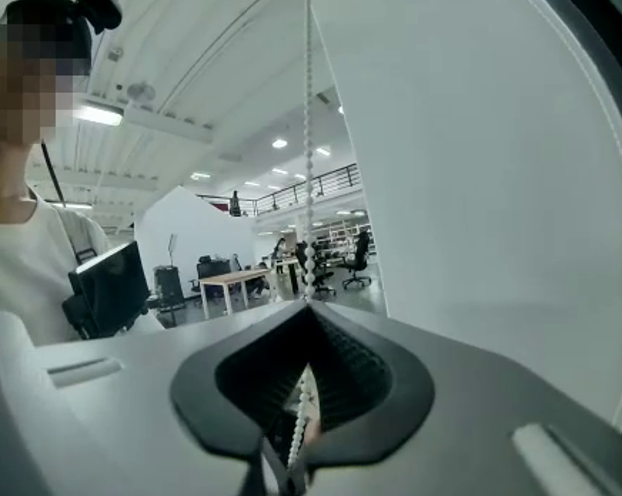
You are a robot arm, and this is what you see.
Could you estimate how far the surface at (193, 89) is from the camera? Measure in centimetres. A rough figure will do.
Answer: Depth: 139 centimetres.
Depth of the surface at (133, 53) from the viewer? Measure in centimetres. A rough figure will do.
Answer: It's roughly 84 centimetres from the lens.
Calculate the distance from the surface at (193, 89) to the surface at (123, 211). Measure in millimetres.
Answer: Approximately 3604 millimetres.
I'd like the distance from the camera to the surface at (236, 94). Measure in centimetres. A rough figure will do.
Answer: 159 centimetres, roughly.
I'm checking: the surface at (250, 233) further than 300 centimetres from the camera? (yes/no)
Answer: Yes.
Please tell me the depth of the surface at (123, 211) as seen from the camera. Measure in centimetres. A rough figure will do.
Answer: The depth is 355 centimetres.
